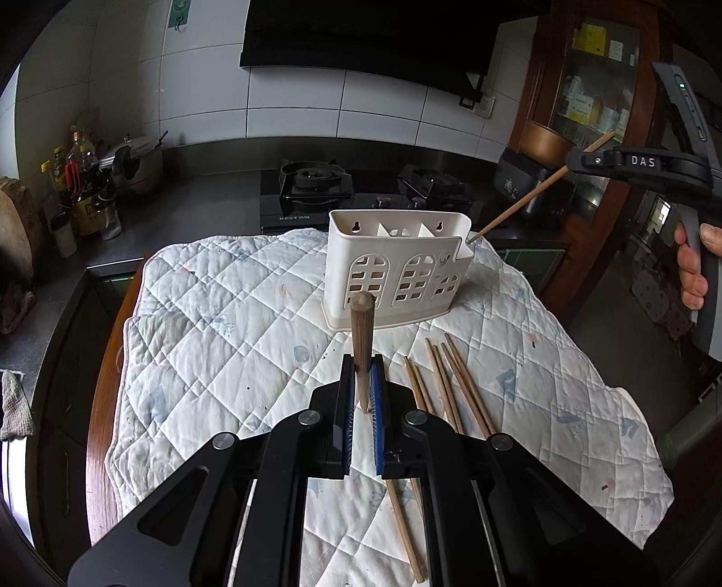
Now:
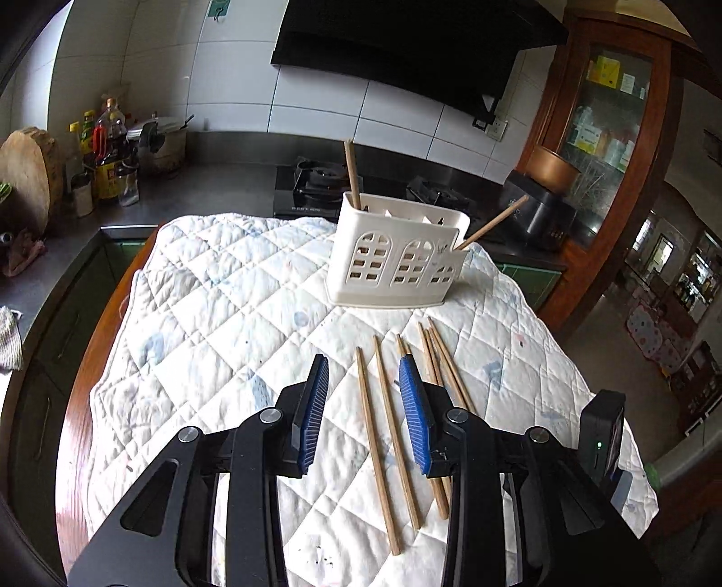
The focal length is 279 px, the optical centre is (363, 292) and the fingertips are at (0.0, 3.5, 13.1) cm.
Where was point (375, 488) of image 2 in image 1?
[395, 523]
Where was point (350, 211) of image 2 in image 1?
[340, 236]
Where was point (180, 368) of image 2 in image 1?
[185, 423]
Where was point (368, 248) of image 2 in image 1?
[364, 272]
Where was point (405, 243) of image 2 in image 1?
[404, 261]
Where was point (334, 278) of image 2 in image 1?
[331, 303]
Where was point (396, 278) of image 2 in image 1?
[398, 297]
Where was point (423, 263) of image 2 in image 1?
[425, 278]
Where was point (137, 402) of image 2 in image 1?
[150, 465]
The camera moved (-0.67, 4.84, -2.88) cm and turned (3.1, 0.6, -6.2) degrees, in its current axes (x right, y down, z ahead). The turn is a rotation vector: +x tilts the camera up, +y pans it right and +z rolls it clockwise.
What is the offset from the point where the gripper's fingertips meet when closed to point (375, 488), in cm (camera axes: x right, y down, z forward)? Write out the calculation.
In image 1: (395, 523)
Lens distortion: too large to triangulate
Depth: about 20.9 cm
Right of the camera: about 1.1 cm
Down from the camera: about 17.9 cm
From the fingertips = (right, down, depth) - fingertips = (1.1, 17.9, 20.9) - (0.0, 3.5, 13.1) = (1.1, 14.4, 7.8) cm
Between the fingers? no
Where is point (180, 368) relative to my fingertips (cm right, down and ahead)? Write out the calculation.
In image 1: (185, 423)
Lens distortion: too large to triangulate
Depth: about 24.8 cm
Right of the camera: about -20.1 cm
Down from the camera: about 8.3 cm
From the fingertips = (right, down, depth) - fingertips = (-20.1, 8.3, 24.8) - (0.0, 3.5, 13.1) = (-20.1, 4.8, 11.7) cm
Between the fingers? no
